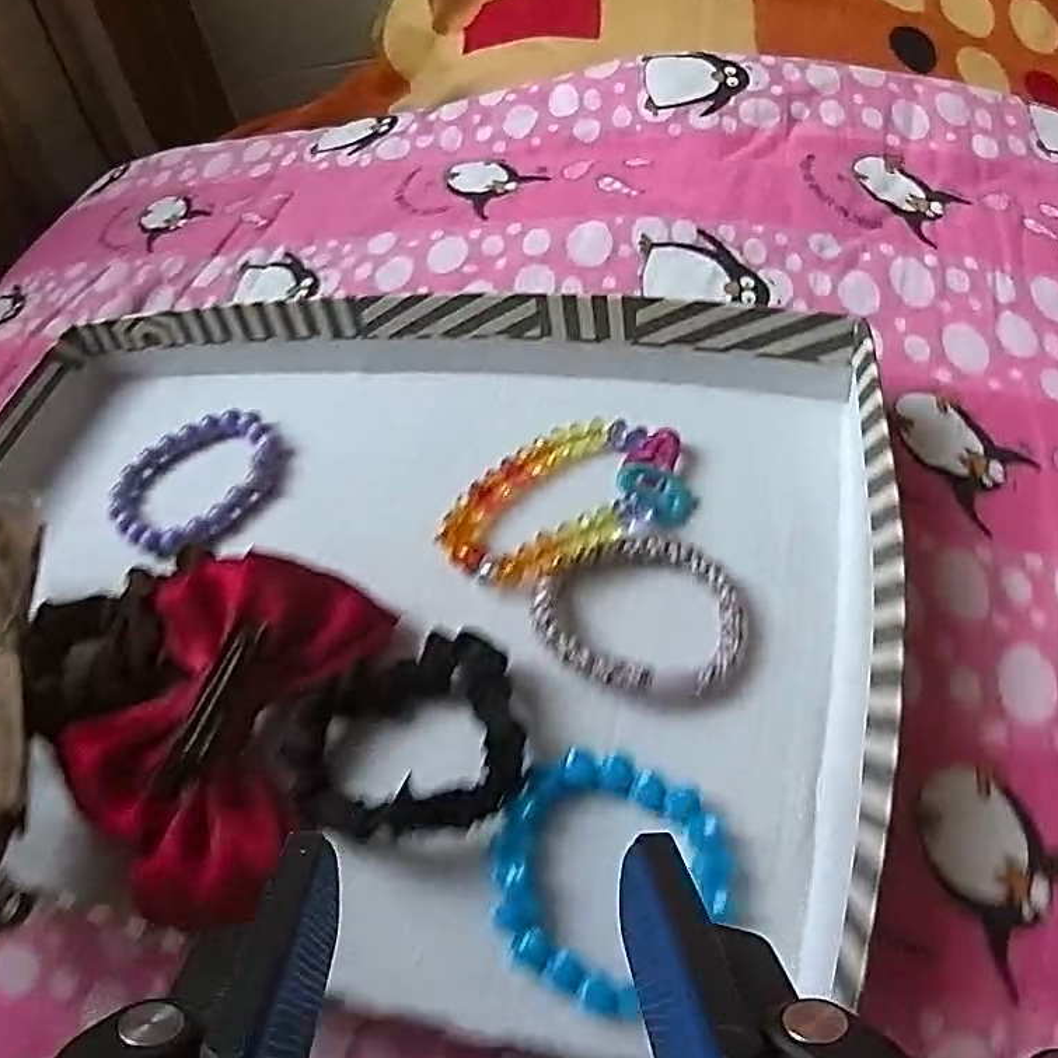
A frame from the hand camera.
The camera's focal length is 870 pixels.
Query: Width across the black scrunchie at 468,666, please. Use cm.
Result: roughly 6 cm
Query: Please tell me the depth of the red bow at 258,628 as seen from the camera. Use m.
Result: I'd say 0.23 m.
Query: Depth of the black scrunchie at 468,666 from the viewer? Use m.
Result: 0.22 m, roughly.
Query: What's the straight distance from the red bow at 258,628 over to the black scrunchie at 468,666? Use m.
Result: 0.06 m
